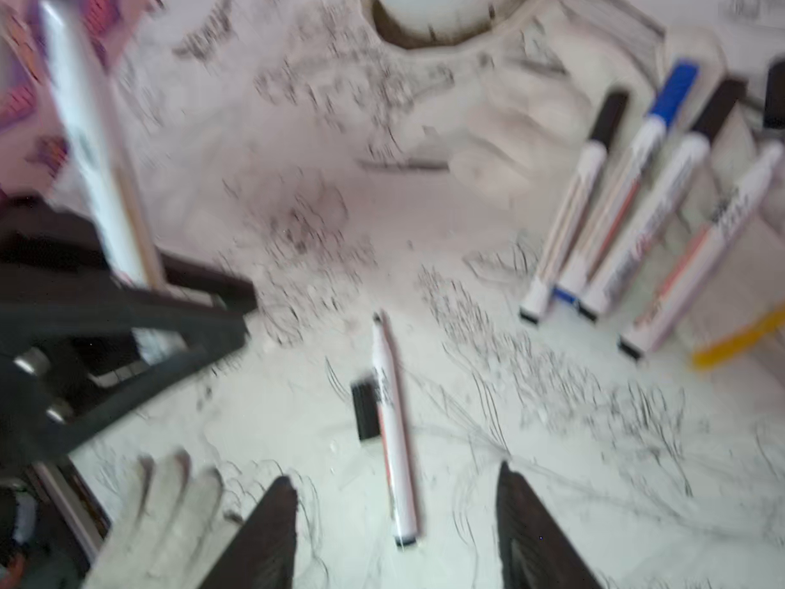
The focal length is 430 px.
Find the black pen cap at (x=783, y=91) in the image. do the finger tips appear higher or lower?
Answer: Lower
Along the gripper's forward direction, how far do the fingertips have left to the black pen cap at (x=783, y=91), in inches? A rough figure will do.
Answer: 7 inches
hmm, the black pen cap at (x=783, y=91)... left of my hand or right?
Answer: Right
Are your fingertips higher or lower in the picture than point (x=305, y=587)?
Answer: Higher
